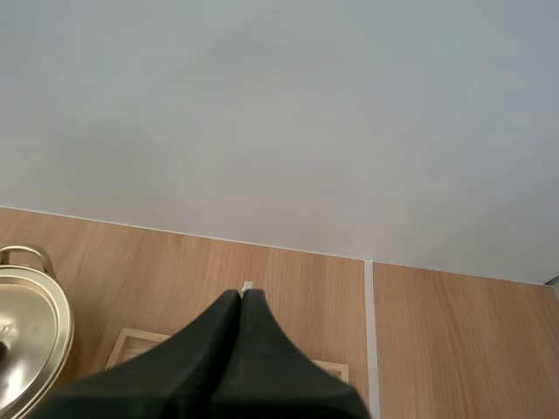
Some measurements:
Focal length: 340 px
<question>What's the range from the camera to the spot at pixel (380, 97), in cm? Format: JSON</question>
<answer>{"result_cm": 27.6}</answer>
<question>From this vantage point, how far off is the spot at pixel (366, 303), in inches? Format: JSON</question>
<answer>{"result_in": 17.7}</answer>
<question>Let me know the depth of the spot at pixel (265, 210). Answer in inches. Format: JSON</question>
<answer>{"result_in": 16.6}</answer>
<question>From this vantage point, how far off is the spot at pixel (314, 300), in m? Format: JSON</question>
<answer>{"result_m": 0.446}</answer>
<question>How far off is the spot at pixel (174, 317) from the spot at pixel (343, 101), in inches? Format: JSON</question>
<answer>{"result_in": 12.7}</answer>
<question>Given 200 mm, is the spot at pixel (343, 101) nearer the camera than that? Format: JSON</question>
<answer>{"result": false}</answer>
